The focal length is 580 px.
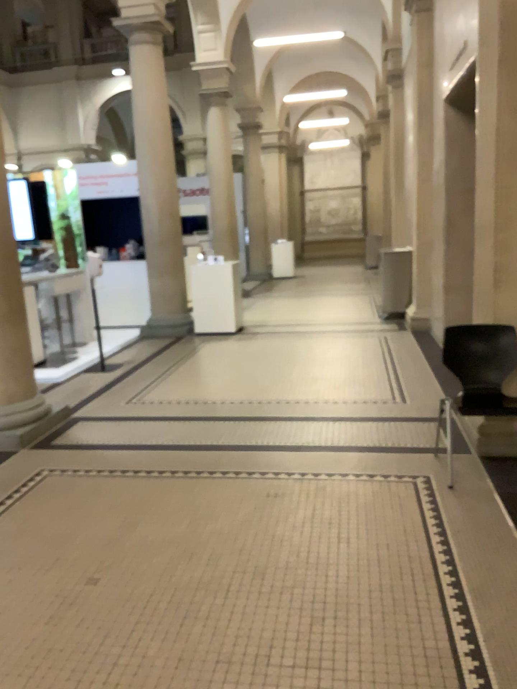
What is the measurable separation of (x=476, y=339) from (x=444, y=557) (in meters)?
1.43

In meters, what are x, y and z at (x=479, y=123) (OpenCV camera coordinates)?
(1.42, -1.36, 3.70)

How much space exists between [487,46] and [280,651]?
3409 millimetres

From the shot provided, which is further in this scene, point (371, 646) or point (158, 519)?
point (158, 519)

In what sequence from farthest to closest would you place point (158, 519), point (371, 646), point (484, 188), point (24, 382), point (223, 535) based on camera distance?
point (24, 382) > point (484, 188) > point (158, 519) > point (223, 535) > point (371, 646)

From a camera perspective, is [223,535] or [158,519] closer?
[223,535]

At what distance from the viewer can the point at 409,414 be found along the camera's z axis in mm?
4336

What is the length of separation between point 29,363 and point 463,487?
346 centimetres

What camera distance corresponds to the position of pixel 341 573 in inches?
96.7

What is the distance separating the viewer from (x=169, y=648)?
2.07 metres

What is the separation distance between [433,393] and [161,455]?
2.33 m

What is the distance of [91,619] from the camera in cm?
225

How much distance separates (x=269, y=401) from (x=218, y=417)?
0.49 metres

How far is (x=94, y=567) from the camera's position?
2588 millimetres

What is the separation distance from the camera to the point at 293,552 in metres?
2.64

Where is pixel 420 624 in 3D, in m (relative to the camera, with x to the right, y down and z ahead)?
(0.60, 1.06, 2.13)

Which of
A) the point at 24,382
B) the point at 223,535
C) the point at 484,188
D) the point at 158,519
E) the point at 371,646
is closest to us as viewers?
the point at 371,646

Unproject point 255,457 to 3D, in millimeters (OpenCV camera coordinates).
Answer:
(-10, 778, 3742)

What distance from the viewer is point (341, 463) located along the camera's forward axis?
3.58 metres

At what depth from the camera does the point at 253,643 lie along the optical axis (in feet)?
6.83

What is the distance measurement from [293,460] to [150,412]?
1.53 meters

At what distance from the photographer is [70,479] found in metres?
3.55

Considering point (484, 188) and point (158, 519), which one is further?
point (484, 188)
